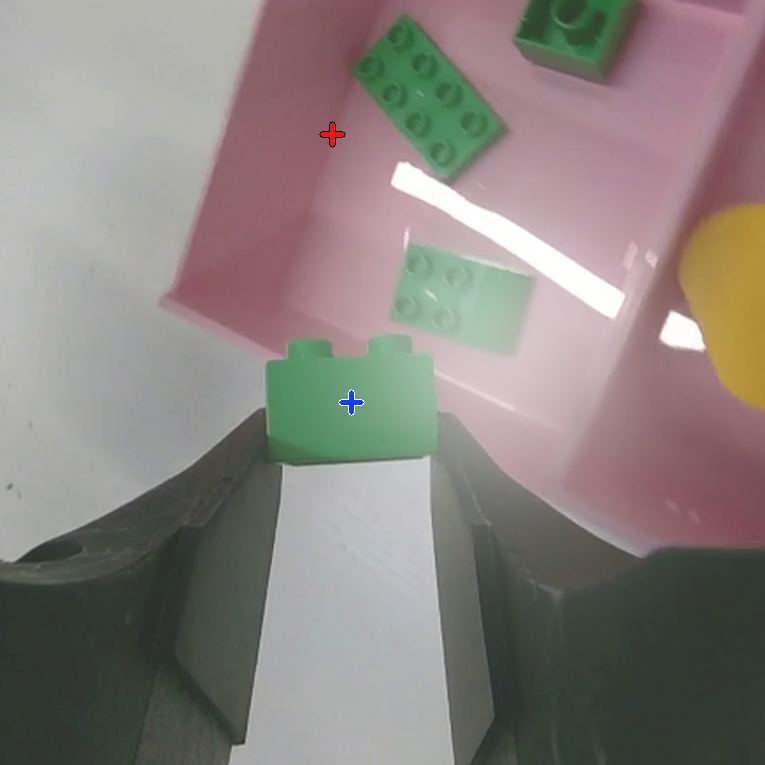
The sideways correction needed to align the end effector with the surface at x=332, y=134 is 1.7 centimetres left.
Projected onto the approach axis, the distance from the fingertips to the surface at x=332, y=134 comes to 17.5 centimetres.
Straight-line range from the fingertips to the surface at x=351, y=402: 2.0 centimetres.
